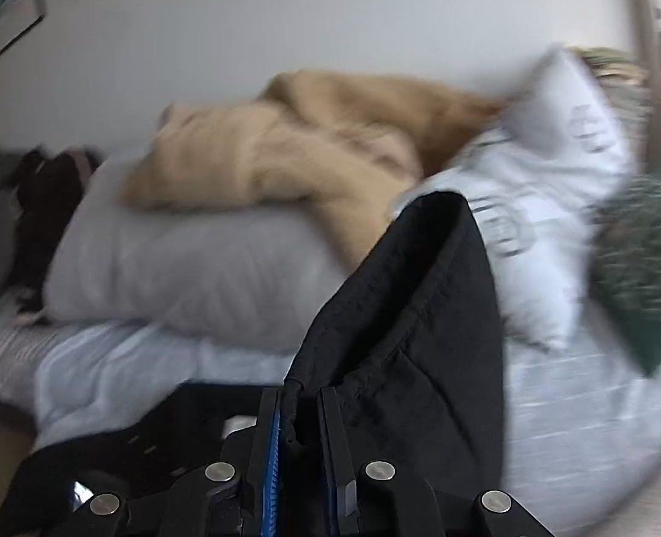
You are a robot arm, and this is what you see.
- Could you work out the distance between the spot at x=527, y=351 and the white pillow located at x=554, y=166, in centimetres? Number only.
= 41.1
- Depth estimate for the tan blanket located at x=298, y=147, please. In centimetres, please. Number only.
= 64.4
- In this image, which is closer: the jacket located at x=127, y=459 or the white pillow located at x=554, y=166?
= jacket
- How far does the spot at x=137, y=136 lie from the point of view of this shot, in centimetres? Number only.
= 112.3
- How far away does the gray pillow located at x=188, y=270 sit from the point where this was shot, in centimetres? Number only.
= 65.1
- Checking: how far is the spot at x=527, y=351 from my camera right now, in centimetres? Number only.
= 55.5
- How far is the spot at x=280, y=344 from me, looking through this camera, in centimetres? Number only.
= 64.2
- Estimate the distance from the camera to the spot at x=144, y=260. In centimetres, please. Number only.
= 67.5
